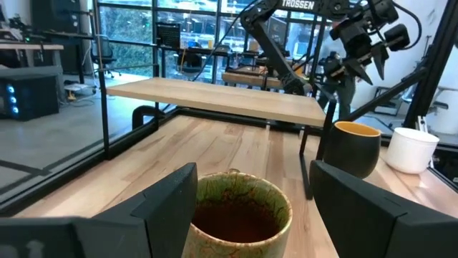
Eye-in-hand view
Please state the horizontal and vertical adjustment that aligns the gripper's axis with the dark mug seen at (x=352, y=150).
right 22.3 centimetres; down 13.3 centimetres

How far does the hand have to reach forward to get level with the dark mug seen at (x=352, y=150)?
about 31.1 centimetres

